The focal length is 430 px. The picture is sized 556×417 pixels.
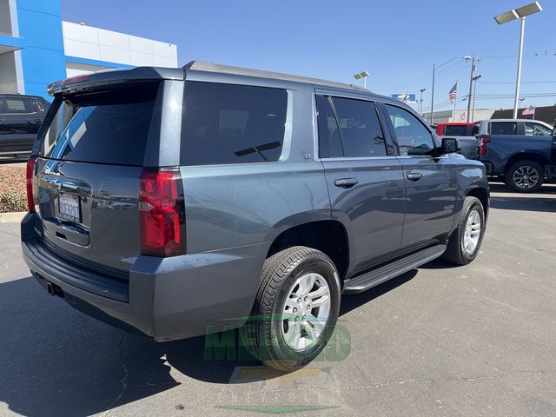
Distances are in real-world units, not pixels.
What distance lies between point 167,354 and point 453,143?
3323 millimetres

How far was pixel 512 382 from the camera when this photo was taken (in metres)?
2.83

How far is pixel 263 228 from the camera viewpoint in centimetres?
255

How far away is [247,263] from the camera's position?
8.23ft

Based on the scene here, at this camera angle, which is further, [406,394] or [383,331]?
[383,331]

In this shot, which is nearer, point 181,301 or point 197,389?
point 181,301

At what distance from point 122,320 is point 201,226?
682 mm

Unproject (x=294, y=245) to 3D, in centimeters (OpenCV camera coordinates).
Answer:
(12, 26, 304)

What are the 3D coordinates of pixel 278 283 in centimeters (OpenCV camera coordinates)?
(0, 47, 265)

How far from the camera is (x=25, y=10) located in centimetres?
2042

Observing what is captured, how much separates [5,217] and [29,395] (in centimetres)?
529

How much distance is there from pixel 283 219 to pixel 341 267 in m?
0.92

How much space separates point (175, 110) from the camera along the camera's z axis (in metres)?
2.32

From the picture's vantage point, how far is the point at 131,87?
2.49 m

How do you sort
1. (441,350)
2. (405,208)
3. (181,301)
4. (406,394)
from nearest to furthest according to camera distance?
1. (181,301)
2. (406,394)
3. (441,350)
4. (405,208)

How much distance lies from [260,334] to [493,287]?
9.96 feet

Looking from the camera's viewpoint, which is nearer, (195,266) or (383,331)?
(195,266)

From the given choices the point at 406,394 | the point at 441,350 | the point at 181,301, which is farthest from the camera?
the point at 441,350

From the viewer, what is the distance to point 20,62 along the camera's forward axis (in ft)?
67.0

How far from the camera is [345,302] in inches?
163

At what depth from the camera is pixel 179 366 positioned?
3021mm

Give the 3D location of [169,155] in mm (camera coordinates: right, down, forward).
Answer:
(-572, -283, 2258)

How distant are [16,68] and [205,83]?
22.3 m
